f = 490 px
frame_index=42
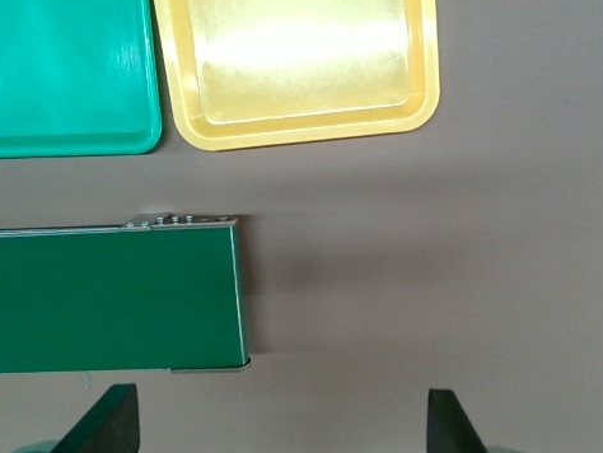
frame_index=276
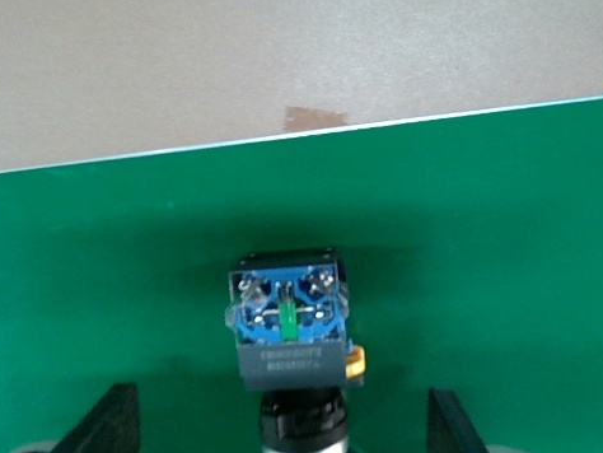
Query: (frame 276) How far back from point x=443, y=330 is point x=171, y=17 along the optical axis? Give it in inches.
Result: 2.5 in
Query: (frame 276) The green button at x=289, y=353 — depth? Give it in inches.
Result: 5.8 in
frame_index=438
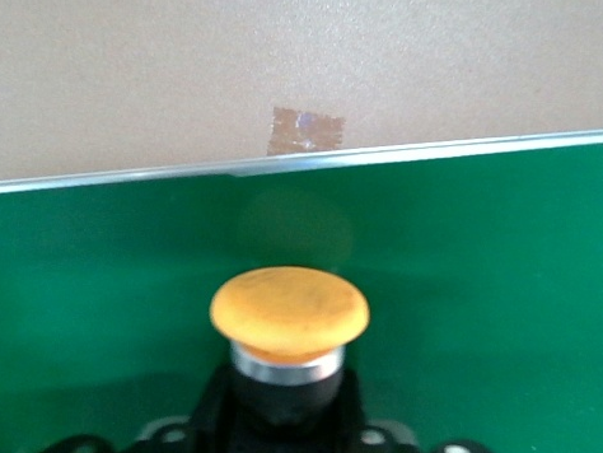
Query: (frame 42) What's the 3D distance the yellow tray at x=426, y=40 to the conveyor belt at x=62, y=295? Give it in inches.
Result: 17.4 in
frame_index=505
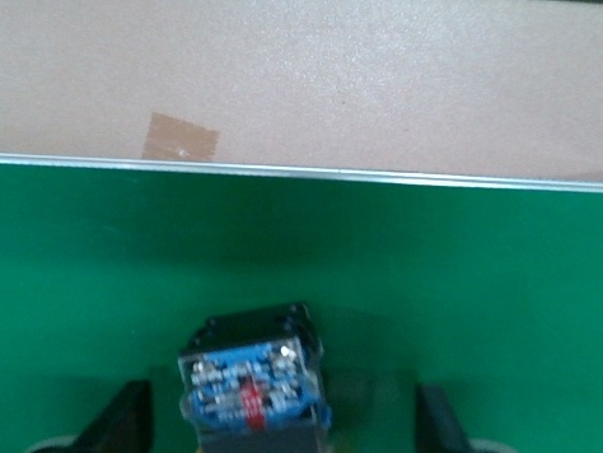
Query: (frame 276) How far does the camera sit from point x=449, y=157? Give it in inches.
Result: 6.2 in
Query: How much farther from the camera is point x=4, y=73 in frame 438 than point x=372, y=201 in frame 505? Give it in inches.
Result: 2.4 in
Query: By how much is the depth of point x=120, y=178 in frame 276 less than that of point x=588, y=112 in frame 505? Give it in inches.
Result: 1.3 in
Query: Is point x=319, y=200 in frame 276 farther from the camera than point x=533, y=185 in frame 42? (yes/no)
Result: no
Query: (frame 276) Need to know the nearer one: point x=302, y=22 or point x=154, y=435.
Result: point x=154, y=435
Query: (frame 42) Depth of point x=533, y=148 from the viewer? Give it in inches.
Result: 19.9 in
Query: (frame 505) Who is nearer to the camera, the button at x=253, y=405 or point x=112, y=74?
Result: the button at x=253, y=405
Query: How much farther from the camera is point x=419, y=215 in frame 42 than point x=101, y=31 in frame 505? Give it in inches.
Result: 12.9 in
